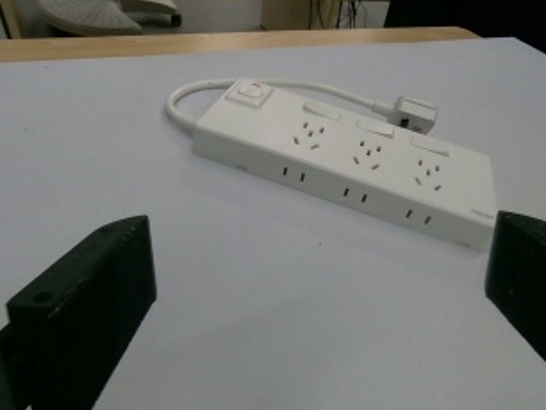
A ruler laid along the power strip would read about 20.9 cm.
